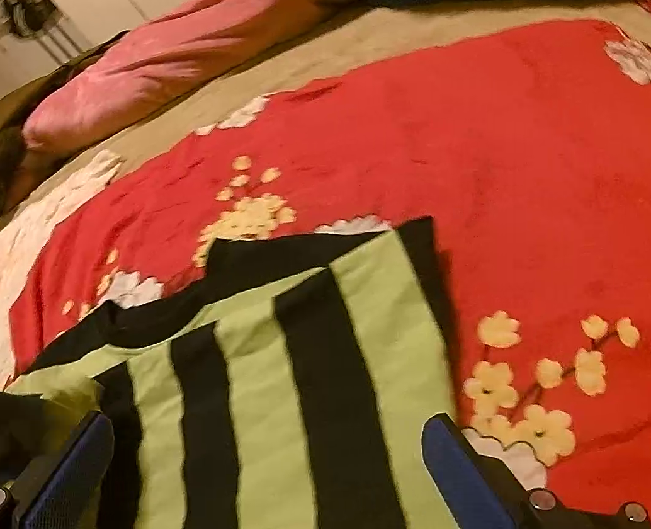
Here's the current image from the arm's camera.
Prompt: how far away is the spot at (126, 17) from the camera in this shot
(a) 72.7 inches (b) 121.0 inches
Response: (a) 72.7 inches

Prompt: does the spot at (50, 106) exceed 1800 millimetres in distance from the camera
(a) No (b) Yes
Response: (a) No

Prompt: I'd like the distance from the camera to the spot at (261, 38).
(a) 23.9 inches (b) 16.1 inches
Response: (a) 23.9 inches

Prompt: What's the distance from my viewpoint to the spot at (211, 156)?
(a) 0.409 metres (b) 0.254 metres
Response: (a) 0.409 metres

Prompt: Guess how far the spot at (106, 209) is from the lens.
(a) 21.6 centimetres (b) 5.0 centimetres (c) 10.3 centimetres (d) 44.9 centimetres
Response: (d) 44.9 centimetres

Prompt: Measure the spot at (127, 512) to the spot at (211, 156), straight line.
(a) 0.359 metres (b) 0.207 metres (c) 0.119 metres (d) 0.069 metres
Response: (a) 0.359 metres

